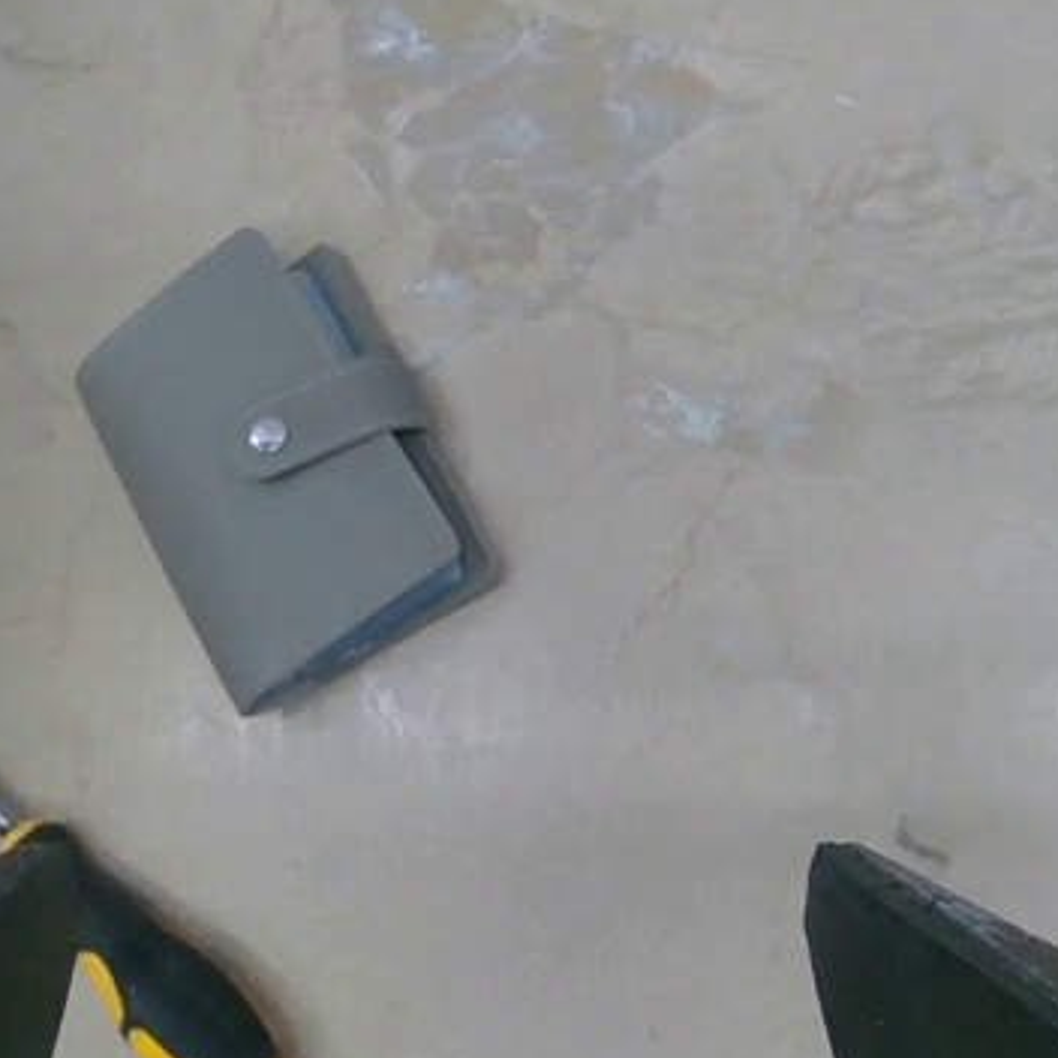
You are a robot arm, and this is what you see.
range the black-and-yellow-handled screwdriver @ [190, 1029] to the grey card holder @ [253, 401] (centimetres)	15.9
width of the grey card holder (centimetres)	8.3
